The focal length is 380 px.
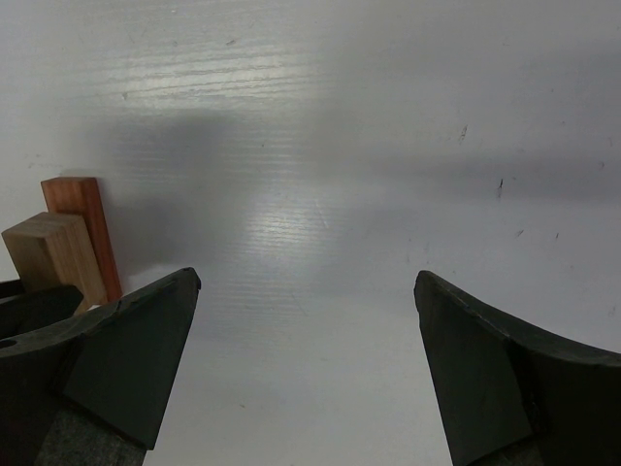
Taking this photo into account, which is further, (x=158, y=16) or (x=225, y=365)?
(x=225, y=365)

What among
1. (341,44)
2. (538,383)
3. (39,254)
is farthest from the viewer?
(39,254)

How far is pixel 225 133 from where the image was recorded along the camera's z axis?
0.223 meters

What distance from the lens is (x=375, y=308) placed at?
0.247 meters

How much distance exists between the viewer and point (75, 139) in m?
0.240

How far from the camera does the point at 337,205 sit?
0.745 ft

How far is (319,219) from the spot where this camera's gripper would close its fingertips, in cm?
8.7

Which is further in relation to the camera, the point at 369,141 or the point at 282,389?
the point at 282,389

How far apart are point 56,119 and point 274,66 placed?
0.146 meters

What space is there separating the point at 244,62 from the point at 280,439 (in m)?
0.275

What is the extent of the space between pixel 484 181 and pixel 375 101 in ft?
0.243

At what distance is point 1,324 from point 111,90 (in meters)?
0.139

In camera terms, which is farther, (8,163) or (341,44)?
(8,163)

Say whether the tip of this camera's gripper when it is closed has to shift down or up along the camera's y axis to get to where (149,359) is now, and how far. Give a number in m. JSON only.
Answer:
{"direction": "down", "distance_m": 0.019}

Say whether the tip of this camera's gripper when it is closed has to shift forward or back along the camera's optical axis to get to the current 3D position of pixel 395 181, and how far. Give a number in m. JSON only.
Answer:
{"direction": "forward", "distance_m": 0.067}

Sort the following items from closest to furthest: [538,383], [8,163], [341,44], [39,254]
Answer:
[538,383] < [341,44] < [39,254] < [8,163]

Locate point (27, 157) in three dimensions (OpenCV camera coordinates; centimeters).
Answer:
(-19.3, -4.9, 25.1)

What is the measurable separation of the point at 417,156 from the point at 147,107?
161 millimetres

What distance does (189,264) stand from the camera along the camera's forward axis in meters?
0.259

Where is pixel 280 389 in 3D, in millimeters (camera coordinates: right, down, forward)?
(-28, 119, 284)

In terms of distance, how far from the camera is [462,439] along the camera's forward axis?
0.329 ft

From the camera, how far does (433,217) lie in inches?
8.67

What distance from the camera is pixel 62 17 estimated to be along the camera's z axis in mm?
215

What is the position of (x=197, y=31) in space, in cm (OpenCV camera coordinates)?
(-6.6, -10.9, 20.6)

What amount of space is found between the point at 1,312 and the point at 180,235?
10.1cm

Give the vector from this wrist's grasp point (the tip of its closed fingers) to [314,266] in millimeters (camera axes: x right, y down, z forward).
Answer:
(3, 4, 94)

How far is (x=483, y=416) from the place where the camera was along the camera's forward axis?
0.087 m
